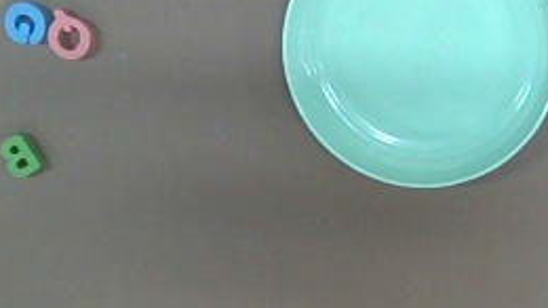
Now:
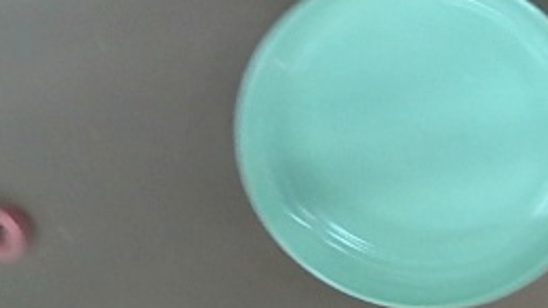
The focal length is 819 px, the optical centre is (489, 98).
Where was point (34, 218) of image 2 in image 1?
[103, 34]
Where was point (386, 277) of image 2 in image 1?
[365, 148]
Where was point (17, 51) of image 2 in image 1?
out of view
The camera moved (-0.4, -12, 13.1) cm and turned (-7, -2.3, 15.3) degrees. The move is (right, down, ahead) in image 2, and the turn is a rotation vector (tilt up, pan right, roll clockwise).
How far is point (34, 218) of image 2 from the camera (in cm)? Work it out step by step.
Match in image 1: (103, 34)
Lens distortion: small
Corrected for the turn = (103, 34) rotated by (7, 2.3, -15.3) degrees = (122, 35)
Parallax in y = 35 − 218 = -183 px
Pixels from centre = 35 − 98 = -63 px
Depth = (focal length × move down − pixels from centre × move ahead) / parallax = (819 × (-12) − (-63) × 13.1) / (-183) = (-9828 − (-825.3)) / (-183) = -9002.7 / (-183) = 49.2 cm
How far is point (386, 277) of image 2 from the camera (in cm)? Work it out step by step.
Match in image 1: (365, 148)
Lens distortion: small
Corrected for the turn = (365, 148) rotated by (7, 2.3, -15.3) degrees = (403, 75)
Parallax in y = 75 − 277 = -202 px
Pixels from centre = 75 − 98 = -23 px
Depth = (focal length × move down − pixels from centre × move ahead) / parallax = (819 × (-12) − (-23) × 13.1) / (-202) = (-9828 − (-301.3)) / (-202) = -9526.7 / (-202) = 47.2 cm
